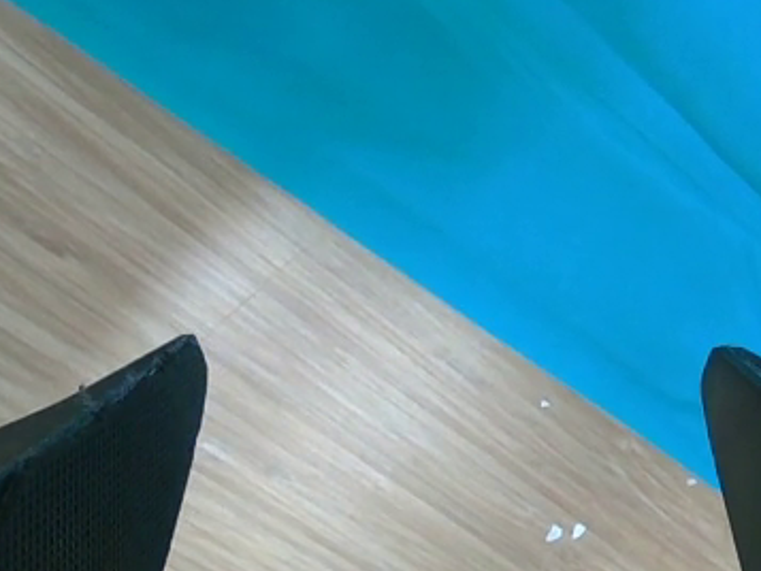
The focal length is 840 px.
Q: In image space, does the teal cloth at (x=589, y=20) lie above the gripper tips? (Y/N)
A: Y.
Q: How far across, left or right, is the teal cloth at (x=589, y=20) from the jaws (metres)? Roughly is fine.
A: 0.04 metres right, roughly.
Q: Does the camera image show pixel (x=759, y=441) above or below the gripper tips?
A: In the camera image, pixel (x=759, y=441) is below the gripper tips.
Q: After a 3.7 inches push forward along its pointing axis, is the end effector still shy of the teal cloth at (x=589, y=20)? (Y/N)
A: Y
